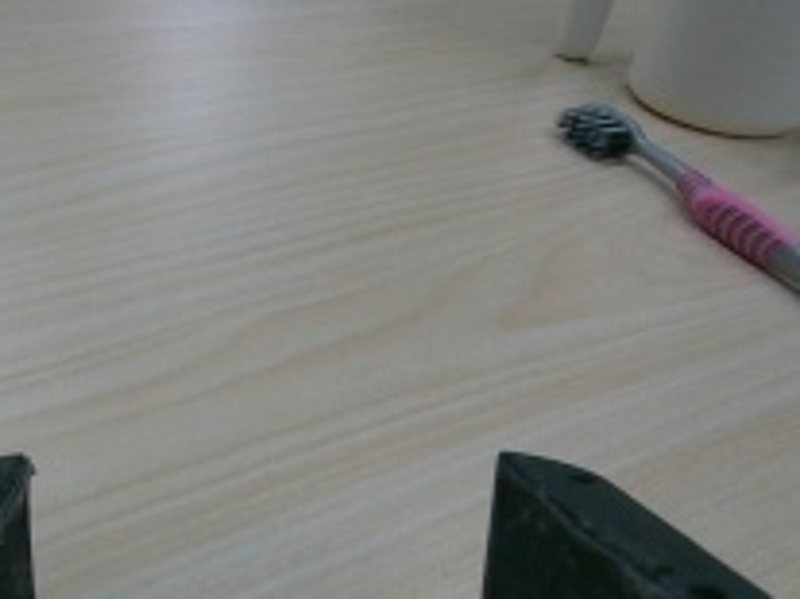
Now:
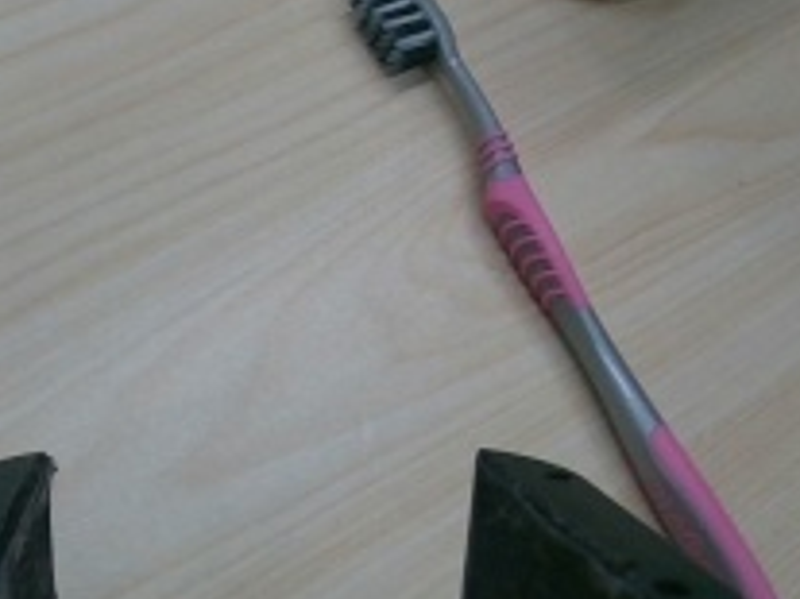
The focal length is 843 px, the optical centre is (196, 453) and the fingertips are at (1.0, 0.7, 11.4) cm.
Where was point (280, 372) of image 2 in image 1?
[558, 280]
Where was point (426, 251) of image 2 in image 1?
[652, 235]
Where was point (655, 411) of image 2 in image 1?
out of view
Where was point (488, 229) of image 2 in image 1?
[698, 228]
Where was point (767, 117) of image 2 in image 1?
out of view
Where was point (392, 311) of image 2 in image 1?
[638, 260]
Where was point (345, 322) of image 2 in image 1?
[606, 262]
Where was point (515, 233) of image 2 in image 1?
[727, 213]
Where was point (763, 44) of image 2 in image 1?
out of view
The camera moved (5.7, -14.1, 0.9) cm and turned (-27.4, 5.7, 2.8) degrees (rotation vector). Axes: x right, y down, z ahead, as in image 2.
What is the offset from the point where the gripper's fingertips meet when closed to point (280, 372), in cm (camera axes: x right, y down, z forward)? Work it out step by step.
Match in image 1: (558, 280)
Lens distortion: small
With the camera's turn undone = (558, 280) rotated by (27.4, -5.7, -2.8) degrees = (518, -231)
Disparity in y = -231 - 372 = -603 px
Pixels from centre = -231 - 453 = -684 px
Depth = (focal length * move down - pixels from centre * move ahead) / disparity = (843 * (-14.1) - (-684) * 0.9) / (-603) = (-11886.3 - (-615.6)) / (-603) = -11270.7 / (-603) = 18.7 cm
Right of the camera = (x - centre x) * depth / focal length = (280 - 196) * 18.7 / 843 = 1.9 cm
Down from the camera = (y - centre y) * depth / focal length = (372 - 453) * 18.7 / 843 = -1.8 cm
From the fingertips = (right, down, depth) - fingertips = (1.9, -1.8, 18.7) - (1.0, 0.7, 11.4) = (0.9, -2.5, 7.3) cm
Would the fingertips close on that exact spot? no
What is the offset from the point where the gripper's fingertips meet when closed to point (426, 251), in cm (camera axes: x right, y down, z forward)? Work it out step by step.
Match in image 1: (652, 235)
Lens distortion: small
With the camera's turn undone = (652, 235) rotated by (27.4, -5.7, -2.8) degrees = (638, -301)
Disparity in y = -301 - 251 = -552 px
Pixels from centre = -301 - 453 = -754 px
Depth = (focal length * move down - pixels from centre * move ahead) / disparity = (843 * (-14.1) - (-754) * 0.9) / (-552) = (-11886.3 - (-678.6)) / (-552) = -11207.7 / (-552) = 20.3 cm
Right of the camera = (x - centre x) * depth / focal length = (426 - 196) * 20.3 / 843 = 5.5 cm
Down from the camera = (y - centre y) * depth / focal length = (251 - 453) * 20.3 / 843 = -4.9 cm
From the fingertips = (right, down, depth) - fingertips = (5.5, -4.9, 20.3) - (1.0, 0.7, 11.4) = (4.5, -5.6, 8.9) cm
Would the fingertips close on that exact spot? no
